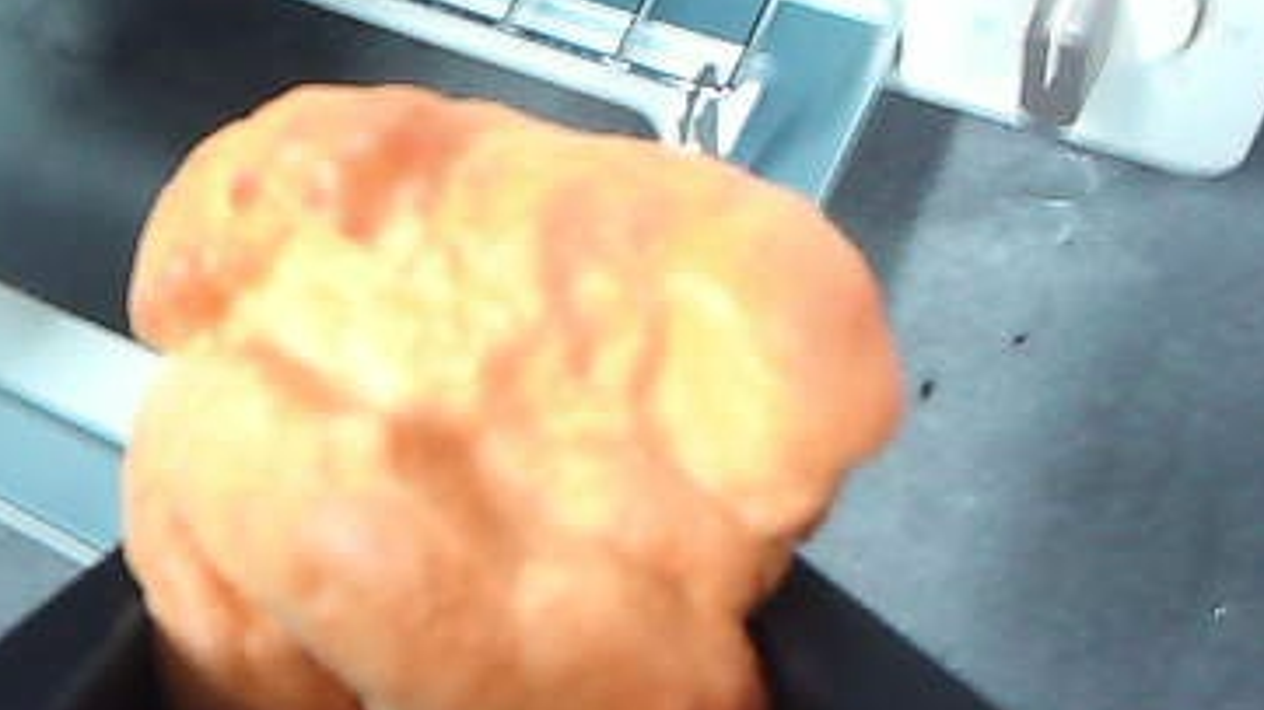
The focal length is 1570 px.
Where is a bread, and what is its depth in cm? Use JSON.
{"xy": [484, 365], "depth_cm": 9.1}
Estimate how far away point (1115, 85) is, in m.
0.288
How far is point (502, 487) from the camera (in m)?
0.089
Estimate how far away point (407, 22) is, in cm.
39.0
